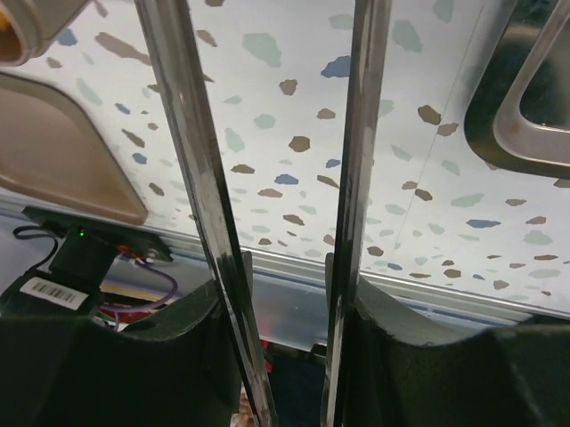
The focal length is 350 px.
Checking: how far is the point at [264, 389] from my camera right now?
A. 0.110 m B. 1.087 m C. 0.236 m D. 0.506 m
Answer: A. 0.110 m
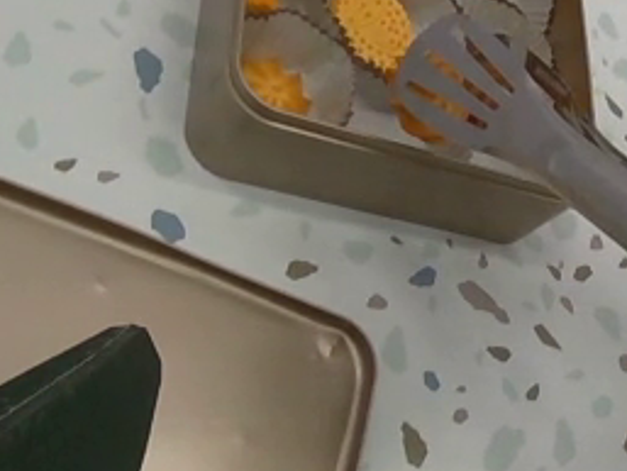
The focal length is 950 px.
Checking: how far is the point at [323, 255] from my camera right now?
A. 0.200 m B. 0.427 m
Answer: B. 0.427 m
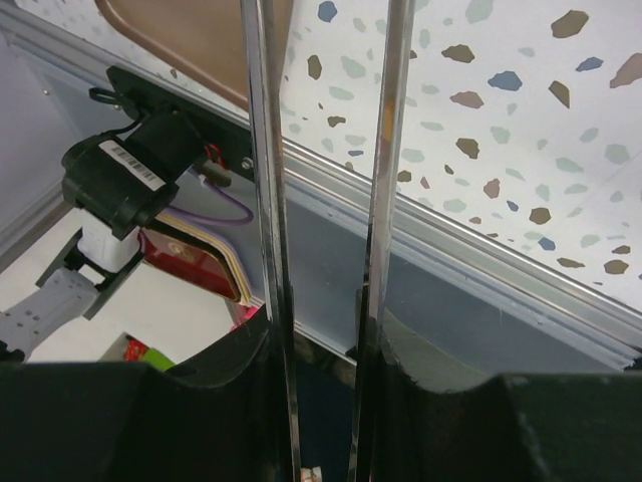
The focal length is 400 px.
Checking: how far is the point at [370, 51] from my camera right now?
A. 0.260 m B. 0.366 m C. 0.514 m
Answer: A. 0.260 m
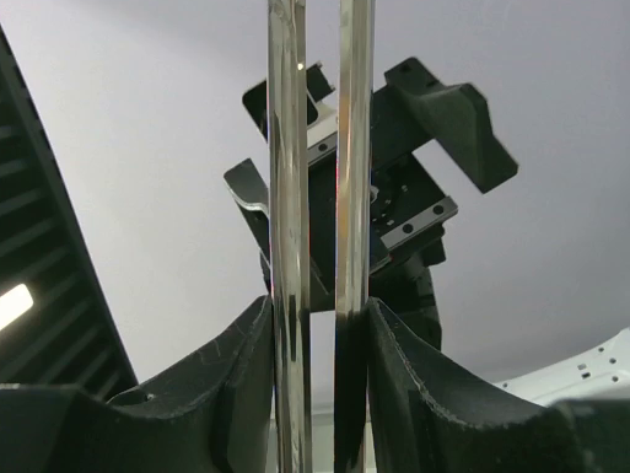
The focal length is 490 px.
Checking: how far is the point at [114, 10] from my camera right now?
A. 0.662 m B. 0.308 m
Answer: A. 0.662 m
